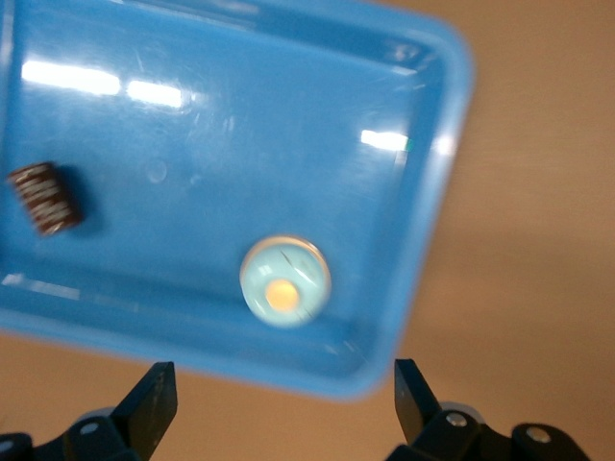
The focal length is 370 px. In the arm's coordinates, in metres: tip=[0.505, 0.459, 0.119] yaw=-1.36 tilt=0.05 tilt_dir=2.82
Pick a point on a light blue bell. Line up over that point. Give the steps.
Light blue bell: pixel (285, 280)
Going straight down, the gripper lands at: (294, 305)
Offset right in the image: about -0.006 m
Offset up in the image: about 0.016 m
Image right, in the arm's axes = (cos(yaw), sin(yaw)) = (cos(-1.36), sin(-1.36)) = (0.209, -0.978)
Image up, in the arm's axes = (-sin(yaw), cos(yaw)) = (0.978, 0.209)
Move = offset right * image right + offset up * image up = -0.006 * (0.209, -0.978) + 0.016 * (0.978, 0.209) = (0.014, 0.009) m
Target = tip + move = (0.505, 0.459) + (0.014, 0.009) = (0.519, 0.468) m
Distance to move = sqrt(0.014^2 + 0.009^2) = 0.017 m
Lined up already (within 0.02 m)? 0.017 < 0.02, so yes
